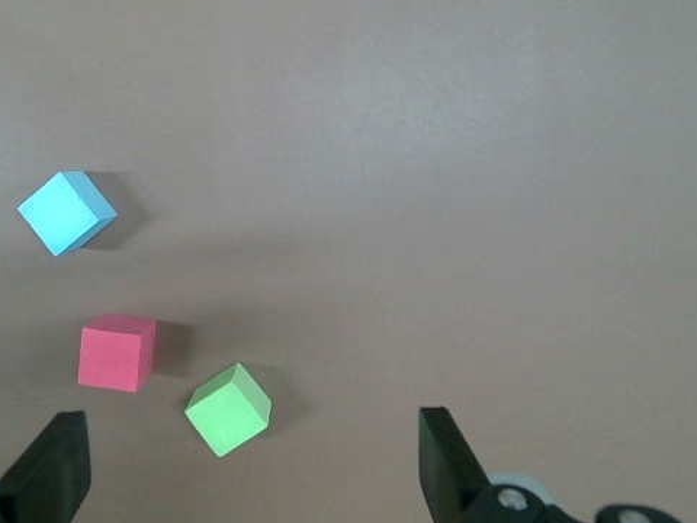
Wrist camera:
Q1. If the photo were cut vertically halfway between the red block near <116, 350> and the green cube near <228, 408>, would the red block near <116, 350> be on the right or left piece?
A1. left

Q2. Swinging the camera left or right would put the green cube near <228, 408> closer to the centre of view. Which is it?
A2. left

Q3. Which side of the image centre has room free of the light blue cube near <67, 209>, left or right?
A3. right

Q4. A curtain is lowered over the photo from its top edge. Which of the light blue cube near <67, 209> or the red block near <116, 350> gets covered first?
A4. the light blue cube

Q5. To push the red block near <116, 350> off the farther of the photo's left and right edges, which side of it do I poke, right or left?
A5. left

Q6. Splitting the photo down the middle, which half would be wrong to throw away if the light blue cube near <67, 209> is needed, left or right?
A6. left

